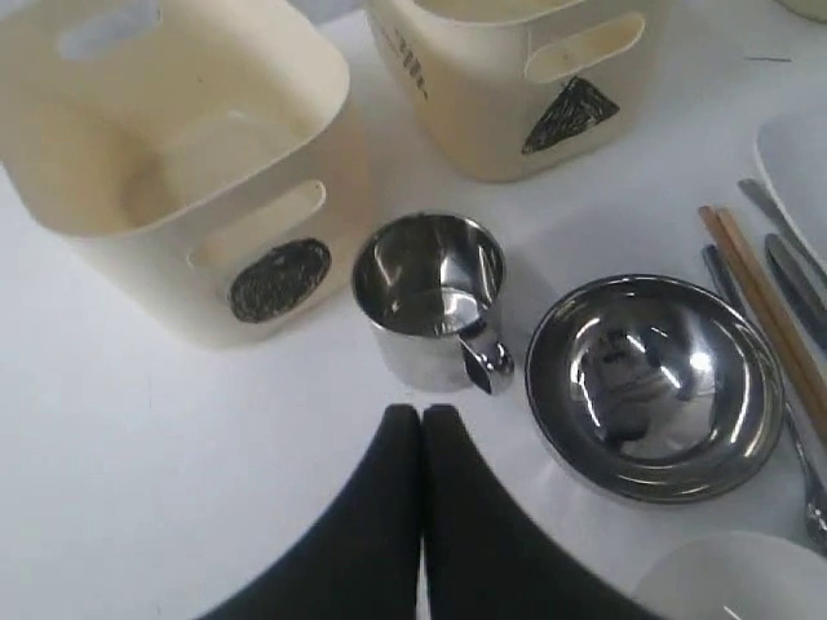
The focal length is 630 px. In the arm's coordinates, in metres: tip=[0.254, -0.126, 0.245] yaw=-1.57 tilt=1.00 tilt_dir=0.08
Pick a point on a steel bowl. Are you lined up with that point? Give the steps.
Steel bowl: pixel (653, 384)
Going straight down, the gripper lands: below the image
Error right in the image ≈ 0.100 m
Error up in the image ≈ 0.105 m
Image right, in the arm's axes = (cos(yaw), sin(yaw)) = (cos(-1.57), sin(-1.57)) = (0.001, -1.000)
Image up, in the arm's axes = (-sin(yaw), cos(yaw)) = (1.000, 0.001)
Move = error right · image right + error up · image up = 0.100 · (0.001, -1.000) + 0.105 · (1.000, 0.001) = (0.105, -0.100) m
Goal = tip + move = (0.254, -0.126) + (0.105, -0.100) = (0.359, -0.226) m
Length of the move = √(0.105² + (-0.100)²) = 0.145 m
Lined up (within 0.02 m)? 0.145 ≥ 0.02, so no
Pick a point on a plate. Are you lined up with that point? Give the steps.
Plate: pixel (733, 575)
Going straight down, the gripper lands: below the image
Error right in the image ≈ 0.118 m
Error up in the image ≈ 0.019 m
Image right, in the arm's axes = (cos(yaw), sin(yaw)) = (cos(-1.57), sin(-1.57)) = (0.001, -1.000)
Image up, in the arm's axes = (-sin(yaw), cos(yaw)) = (1.000, 0.001)
Move = error right · image right + error up · image up = 0.118 · (0.001, -1.000) + 0.019 · (1.000, 0.001) = (0.019, -0.118) m
Goal = tip + move = (0.254, -0.126) + (0.019, -0.118) = (0.273, -0.244) m
Length of the move = √(0.019² + (-0.118)²) = 0.120 m
Lined up (within 0.02 m)? 0.120 ≥ 0.02, so no
